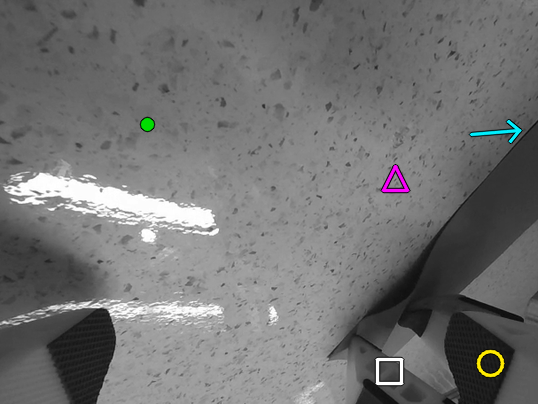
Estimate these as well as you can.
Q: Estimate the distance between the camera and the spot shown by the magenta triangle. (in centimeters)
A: 14.1 cm.
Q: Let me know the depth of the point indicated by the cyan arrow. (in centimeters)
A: 17.4 cm.
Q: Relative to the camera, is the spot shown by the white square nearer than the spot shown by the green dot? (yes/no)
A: No.
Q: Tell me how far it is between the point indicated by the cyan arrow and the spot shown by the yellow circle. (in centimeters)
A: 14.7 cm.
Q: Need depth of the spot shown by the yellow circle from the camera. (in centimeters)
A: 7.4 cm.
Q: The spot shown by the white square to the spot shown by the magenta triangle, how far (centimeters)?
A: 11.0 cm.
